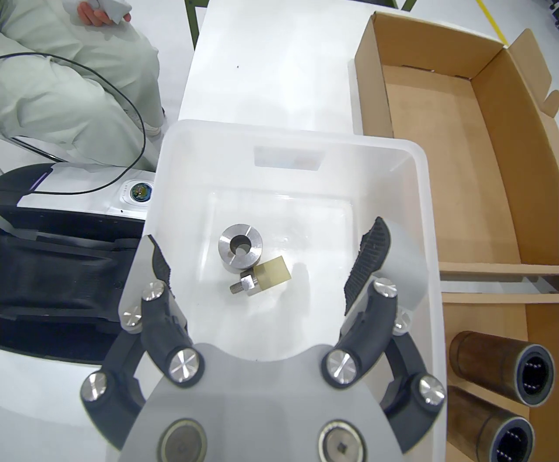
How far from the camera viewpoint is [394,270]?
3.19 inches

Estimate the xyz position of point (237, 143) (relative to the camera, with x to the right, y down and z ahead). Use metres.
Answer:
(-0.028, -0.061, 0.163)

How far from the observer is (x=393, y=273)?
0.081m

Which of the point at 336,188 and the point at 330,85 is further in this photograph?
the point at 330,85

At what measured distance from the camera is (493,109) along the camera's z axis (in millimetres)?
278

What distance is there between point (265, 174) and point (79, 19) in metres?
0.575

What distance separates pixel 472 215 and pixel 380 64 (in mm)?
212

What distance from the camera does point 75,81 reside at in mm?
373

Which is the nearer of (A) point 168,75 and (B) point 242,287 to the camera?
(B) point 242,287

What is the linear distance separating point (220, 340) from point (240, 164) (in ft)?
0.555

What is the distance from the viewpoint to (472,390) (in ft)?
0.641

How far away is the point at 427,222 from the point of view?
0.465 feet

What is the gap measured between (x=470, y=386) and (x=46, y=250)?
2.580 ft

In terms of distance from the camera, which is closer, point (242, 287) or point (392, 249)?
point (392, 249)

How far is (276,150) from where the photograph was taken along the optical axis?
16.9 centimetres

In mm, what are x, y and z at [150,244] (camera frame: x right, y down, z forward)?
(-60, 11, 102)

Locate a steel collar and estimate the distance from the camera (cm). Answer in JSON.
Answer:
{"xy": [240, 246], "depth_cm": 18.8}

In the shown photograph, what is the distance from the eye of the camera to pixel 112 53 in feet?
1.407
